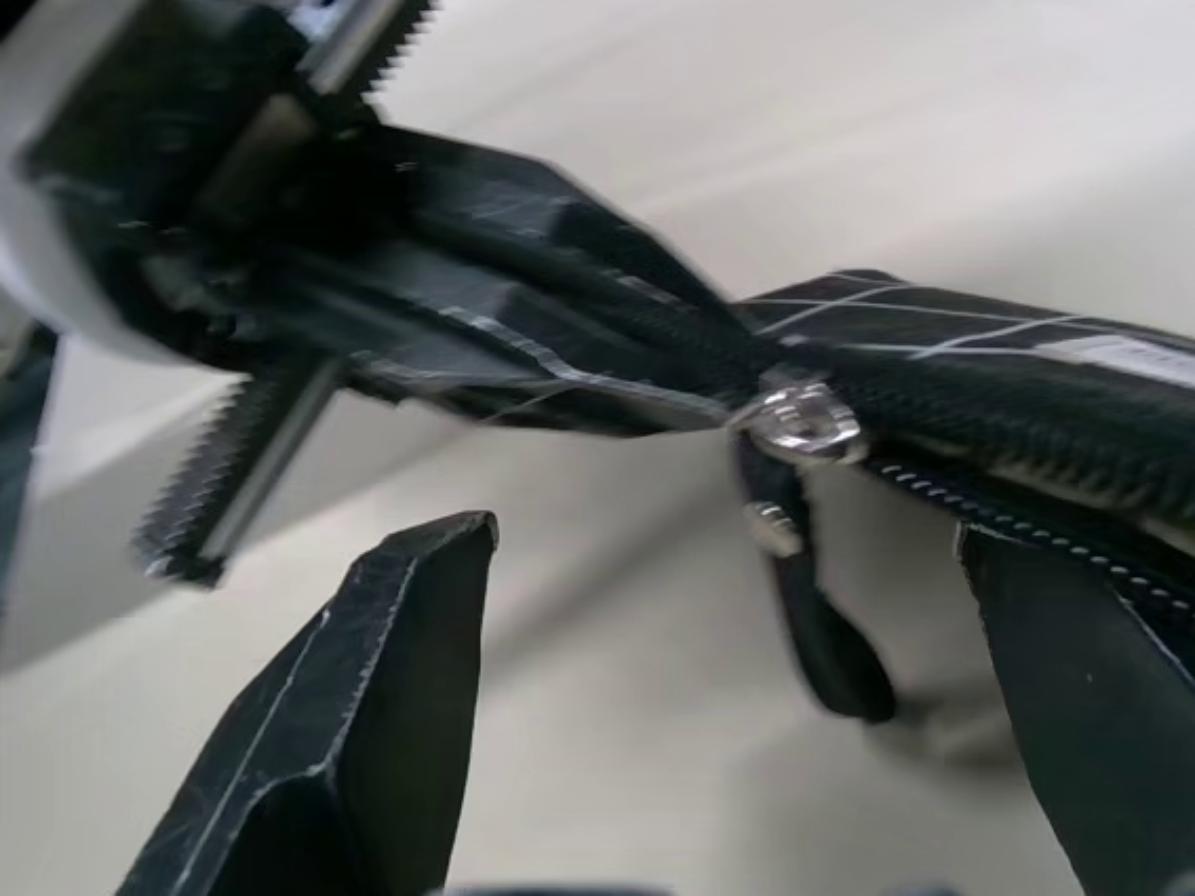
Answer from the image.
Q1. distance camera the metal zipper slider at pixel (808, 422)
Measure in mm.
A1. 89

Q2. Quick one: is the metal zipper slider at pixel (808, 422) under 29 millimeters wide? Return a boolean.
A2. true

